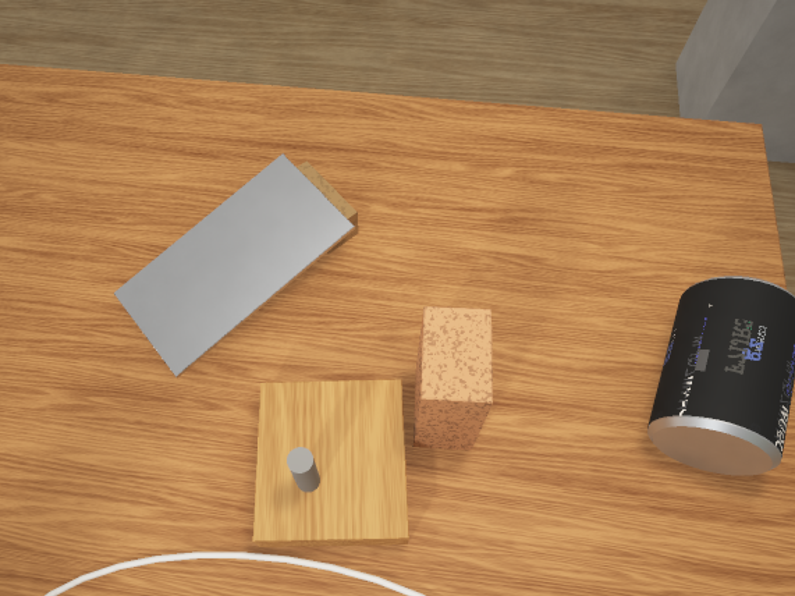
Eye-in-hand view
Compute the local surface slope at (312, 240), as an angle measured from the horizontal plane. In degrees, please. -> 11
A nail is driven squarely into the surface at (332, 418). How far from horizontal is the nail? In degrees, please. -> 90
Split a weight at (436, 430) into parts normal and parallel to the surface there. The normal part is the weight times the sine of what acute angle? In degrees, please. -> 0
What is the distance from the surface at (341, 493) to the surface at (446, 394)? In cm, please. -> 10.1
